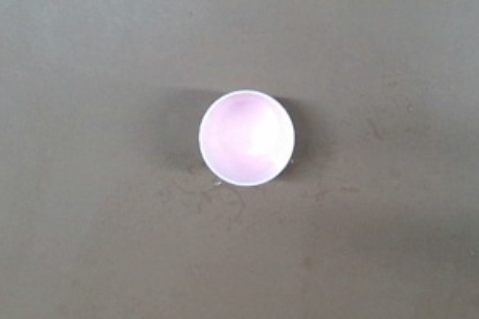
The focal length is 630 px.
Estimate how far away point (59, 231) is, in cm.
60.3
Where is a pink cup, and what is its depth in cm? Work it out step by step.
Pixel: (245, 135)
Opposite edges: (246, 90), (246, 186)
Apparent size = 186 - 90 = 96 px
Real size ≈ 8.4 cm
Depth = focal length * real size / apparent size = 630 * 8.4 / 96 = 55.1 cm
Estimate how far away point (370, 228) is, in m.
0.600
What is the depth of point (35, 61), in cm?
57.9
